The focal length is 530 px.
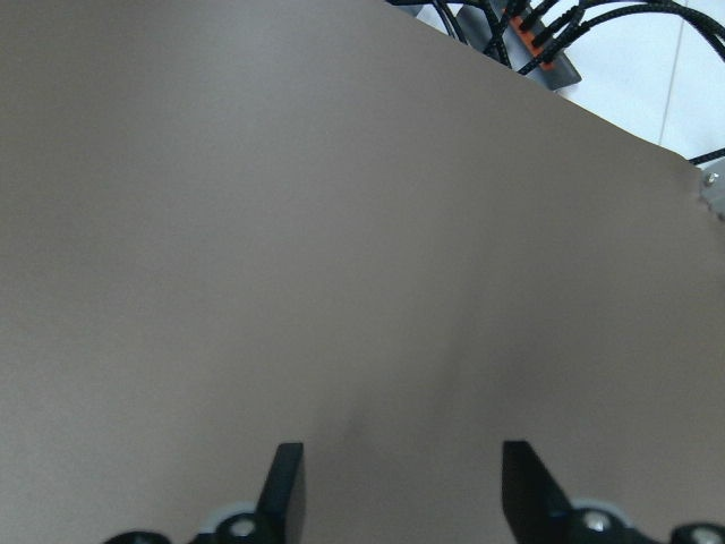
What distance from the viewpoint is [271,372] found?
0.746ft

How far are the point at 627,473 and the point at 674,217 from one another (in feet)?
0.50

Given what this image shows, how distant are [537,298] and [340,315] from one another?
10.7cm

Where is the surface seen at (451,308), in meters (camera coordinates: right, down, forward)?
(0.044, 0.017, 0.261)

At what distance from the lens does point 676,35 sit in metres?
0.45

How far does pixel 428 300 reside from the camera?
0.851 ft

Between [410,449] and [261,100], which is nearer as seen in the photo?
[410,449]

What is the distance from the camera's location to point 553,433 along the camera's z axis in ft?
0.83

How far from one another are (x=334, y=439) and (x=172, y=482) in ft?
0.21

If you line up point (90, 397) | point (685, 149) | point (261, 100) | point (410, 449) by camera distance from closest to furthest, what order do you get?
1. point (90, 397)
2. point (410, 449)
3. point (261, 100)
4. point (685, 149)

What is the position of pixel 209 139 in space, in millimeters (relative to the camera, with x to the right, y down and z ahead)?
(-75, -66, 256)

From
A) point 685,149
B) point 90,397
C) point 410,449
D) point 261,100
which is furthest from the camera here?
point 685,149

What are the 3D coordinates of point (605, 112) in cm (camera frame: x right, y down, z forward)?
(18.5, -12.4, 40.1)

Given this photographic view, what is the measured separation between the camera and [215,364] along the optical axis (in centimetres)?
22.2

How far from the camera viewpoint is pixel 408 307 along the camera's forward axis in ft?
0.84

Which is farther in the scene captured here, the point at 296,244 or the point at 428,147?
the point at 428,147

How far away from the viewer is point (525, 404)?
0.25 metres

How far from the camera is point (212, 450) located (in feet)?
0.69

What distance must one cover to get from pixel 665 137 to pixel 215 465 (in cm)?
40.2

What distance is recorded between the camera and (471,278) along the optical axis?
0.27 metres

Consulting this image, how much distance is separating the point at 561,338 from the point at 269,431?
0.15 meters

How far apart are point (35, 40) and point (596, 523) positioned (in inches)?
11.63

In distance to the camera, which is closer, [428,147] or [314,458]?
[314,458]
